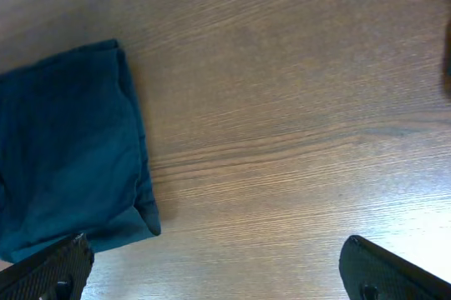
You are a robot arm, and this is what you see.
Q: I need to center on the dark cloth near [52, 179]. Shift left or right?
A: left
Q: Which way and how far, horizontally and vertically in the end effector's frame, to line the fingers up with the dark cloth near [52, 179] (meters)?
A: left by 0.239 and down by 0.131
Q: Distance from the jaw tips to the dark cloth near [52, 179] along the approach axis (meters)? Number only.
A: 0.264
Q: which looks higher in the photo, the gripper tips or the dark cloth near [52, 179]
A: the dark cloth near [52, 179]
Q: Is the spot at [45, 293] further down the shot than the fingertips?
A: yes
